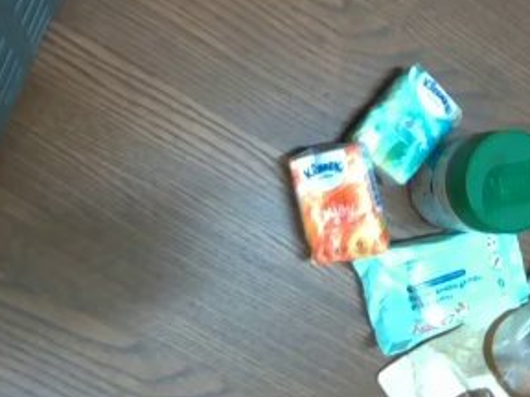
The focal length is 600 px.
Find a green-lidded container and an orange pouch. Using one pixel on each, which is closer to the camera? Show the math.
Green-lidded container: pixel (484, 188), depth ~ 36.1 cm
Orange pouch: pixel (337, 192), depth ~ 40.7 cm
Comparison: 36.1 < 40.7
Closer: green-lidded container
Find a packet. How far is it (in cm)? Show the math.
Location: (448, 276)
Opposite edges: (368, 310), (519, 250)
Span in pixels = sqrt((519 - 368)**2 + (310 - 250)**2) = 162 px
Actual span ~ 12.4 cm
Depth = focal length * actual span / span in pixels = 600 * 12.4 / 162 = 45.9 cm
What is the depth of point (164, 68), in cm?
40.7
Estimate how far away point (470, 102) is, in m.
0.454
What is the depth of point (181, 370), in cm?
41.1
